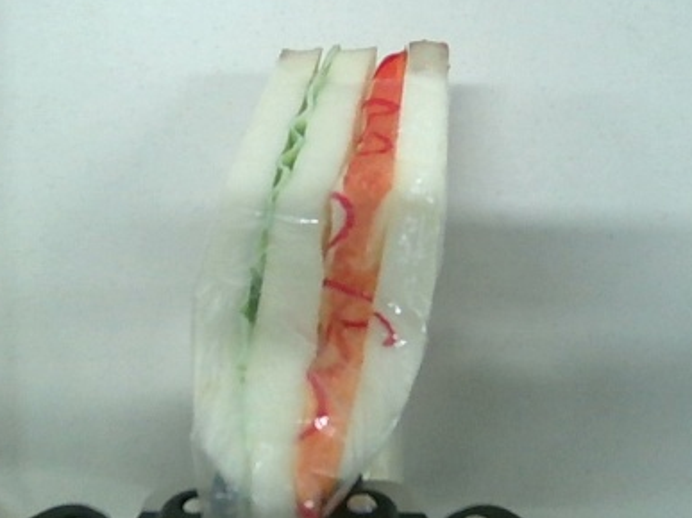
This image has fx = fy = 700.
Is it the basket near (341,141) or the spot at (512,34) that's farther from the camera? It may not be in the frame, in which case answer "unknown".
unknown
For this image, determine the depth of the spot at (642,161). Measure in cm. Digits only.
23.4
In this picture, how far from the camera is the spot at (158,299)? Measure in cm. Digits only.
24.5
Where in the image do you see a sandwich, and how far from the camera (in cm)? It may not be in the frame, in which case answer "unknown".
(331,309), 13.1 centimetres
